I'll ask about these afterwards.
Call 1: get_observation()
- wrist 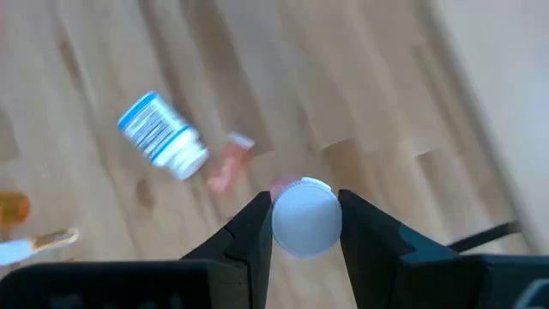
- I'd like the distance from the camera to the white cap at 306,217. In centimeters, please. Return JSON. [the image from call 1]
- {"result_cm": 9.7}
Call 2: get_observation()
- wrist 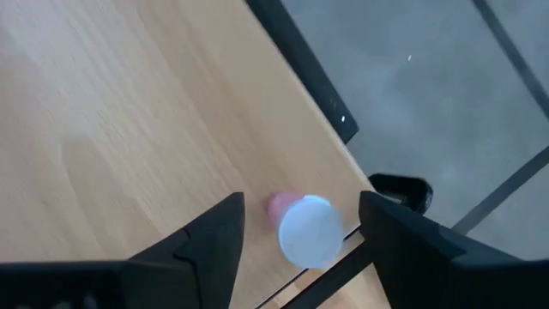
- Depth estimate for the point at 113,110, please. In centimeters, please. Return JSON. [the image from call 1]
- {"result_cm": 31.0}
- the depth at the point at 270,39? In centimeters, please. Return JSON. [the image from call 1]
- {"result_cm": 31.0}
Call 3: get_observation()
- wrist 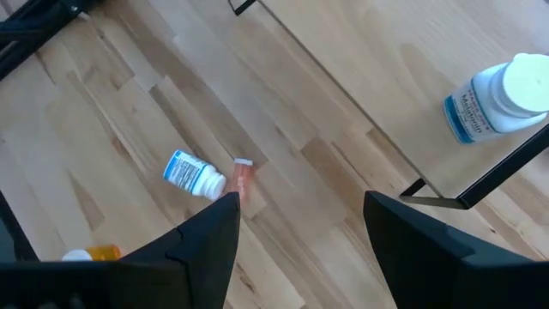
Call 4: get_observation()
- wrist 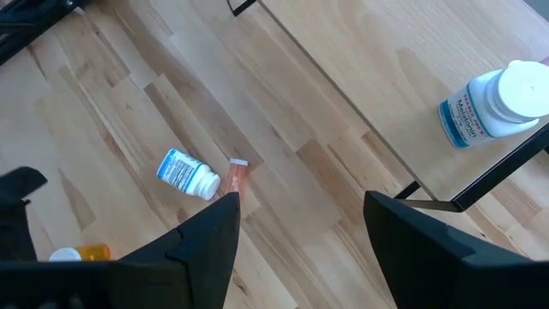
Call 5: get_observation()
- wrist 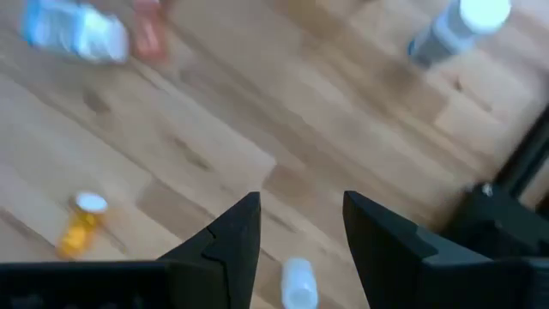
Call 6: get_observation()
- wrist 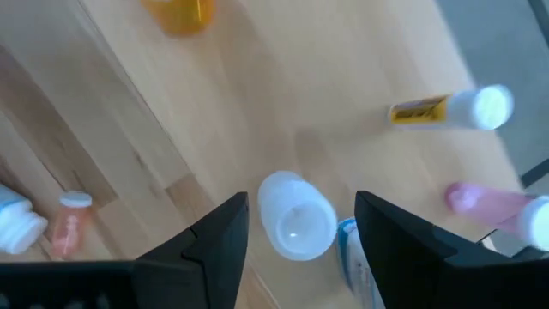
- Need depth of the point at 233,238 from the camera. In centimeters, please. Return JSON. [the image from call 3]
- {"result_cm": 9.2}
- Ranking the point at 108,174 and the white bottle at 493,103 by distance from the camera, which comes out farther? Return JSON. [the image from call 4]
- {"result": "point at 108,174"}
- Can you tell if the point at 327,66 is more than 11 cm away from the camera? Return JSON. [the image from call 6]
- {"result": true}
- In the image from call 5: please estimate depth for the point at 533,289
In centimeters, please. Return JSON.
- {"result_cm": 3.7}
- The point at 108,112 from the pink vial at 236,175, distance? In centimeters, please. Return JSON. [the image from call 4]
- {"result_cm": 25.5}
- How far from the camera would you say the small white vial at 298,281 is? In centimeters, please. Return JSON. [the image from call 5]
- {"result_cm": 24.3}
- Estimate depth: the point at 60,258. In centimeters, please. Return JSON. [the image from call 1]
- {"result_cm": 29.9}
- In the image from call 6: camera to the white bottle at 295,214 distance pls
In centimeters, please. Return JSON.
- {"result_cm": 12.0}
